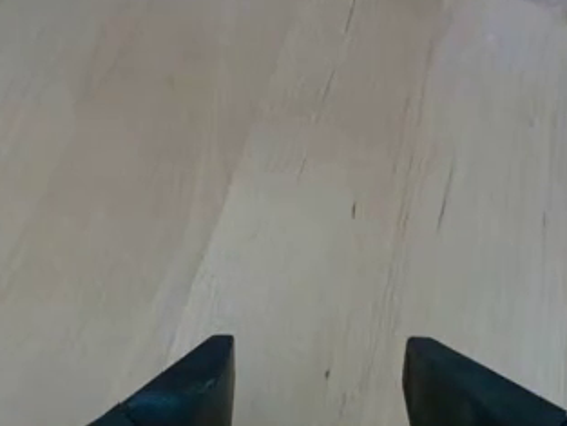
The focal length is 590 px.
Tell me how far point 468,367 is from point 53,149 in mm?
120

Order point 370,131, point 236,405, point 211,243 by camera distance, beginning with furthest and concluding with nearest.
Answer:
point 370,131, point 211,243, point 236,405

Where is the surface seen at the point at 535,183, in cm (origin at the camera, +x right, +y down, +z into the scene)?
(6.9, -0.8, 16.7)

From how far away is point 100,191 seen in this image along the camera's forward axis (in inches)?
5.99

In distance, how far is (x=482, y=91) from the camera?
0.18 metres

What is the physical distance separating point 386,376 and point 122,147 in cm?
9.1

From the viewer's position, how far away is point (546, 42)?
198 millimetres

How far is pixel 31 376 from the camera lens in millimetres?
125

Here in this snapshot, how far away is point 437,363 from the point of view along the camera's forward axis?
0.296 feet

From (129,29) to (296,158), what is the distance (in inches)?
2.71

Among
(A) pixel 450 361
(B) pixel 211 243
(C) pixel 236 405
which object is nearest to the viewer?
(A) pixel 450 361

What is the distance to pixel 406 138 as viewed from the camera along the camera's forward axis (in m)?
0.17

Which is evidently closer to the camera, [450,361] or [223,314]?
[450,361]

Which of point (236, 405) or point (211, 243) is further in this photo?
point (211, 243)

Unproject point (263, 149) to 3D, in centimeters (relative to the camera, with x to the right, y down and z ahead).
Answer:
(-0.6, -1.7, 16.4)

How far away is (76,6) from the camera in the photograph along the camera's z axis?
0.19m

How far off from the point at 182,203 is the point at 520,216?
90 millimetres

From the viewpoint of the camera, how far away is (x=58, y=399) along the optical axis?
12.3 centimetres

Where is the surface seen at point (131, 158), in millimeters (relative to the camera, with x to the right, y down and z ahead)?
(-41, -14, 159)

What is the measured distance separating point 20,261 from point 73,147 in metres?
0.04

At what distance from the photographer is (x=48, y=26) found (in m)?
0.18

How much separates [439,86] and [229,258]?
0.284 feet
